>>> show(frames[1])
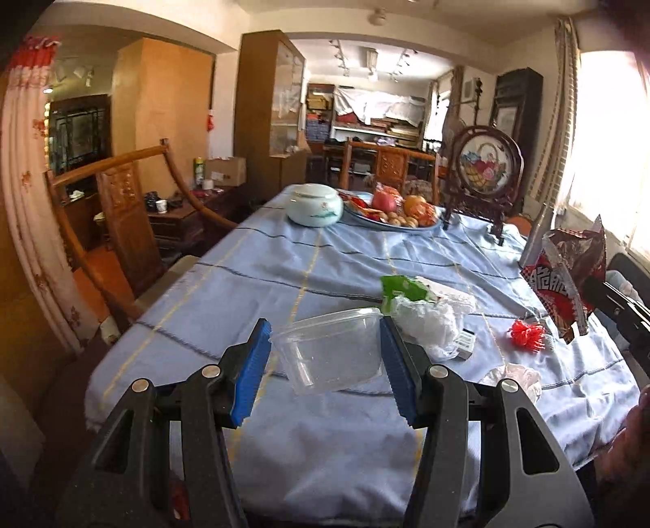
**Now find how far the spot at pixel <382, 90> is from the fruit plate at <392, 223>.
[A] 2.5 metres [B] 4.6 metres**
[B] 4.6 metres

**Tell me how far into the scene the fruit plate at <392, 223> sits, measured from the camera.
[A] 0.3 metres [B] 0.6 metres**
[B] 0.6 metres

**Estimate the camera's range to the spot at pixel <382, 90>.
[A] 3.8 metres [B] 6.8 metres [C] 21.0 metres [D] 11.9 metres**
[A] 3.8 metres

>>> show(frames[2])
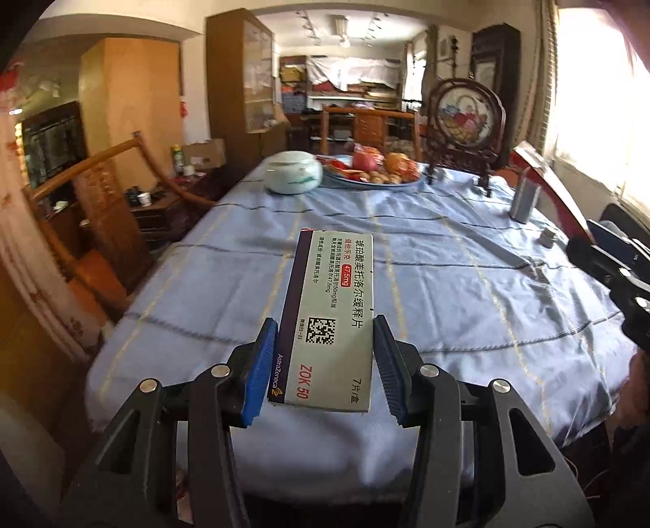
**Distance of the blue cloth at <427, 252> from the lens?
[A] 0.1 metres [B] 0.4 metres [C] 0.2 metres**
[B] 0.4 metres

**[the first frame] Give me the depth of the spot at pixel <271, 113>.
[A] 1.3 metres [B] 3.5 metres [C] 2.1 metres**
[C] 2.1 metres

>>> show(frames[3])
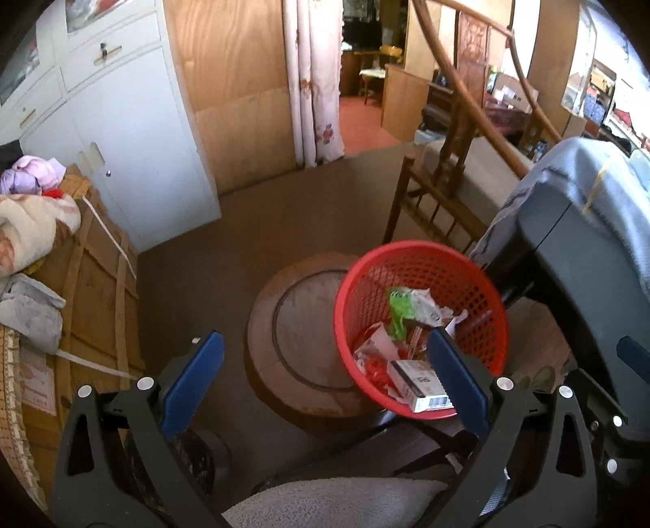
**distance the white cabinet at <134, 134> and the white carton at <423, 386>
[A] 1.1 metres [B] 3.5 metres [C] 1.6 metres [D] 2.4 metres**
[A] 1.1 metres

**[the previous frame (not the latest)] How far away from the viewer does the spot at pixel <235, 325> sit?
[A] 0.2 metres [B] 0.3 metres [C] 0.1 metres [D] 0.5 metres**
[B] 0.3 metres

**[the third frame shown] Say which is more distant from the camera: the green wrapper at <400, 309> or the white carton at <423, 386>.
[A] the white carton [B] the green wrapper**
[B] the green wrapper

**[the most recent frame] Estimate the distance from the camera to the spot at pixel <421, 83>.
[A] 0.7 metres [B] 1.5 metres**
[B] 1.5 metres

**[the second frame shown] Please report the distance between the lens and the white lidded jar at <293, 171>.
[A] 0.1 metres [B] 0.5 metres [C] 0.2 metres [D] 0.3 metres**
[B] 0.5 metres

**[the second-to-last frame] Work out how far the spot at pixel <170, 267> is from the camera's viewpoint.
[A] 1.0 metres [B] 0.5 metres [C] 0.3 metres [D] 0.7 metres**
[C] 0.3 metres

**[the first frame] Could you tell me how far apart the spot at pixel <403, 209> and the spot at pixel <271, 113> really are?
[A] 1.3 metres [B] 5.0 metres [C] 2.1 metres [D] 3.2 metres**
[C] 2.1 metres

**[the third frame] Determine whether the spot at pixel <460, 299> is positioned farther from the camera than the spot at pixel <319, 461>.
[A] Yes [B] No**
[B] No

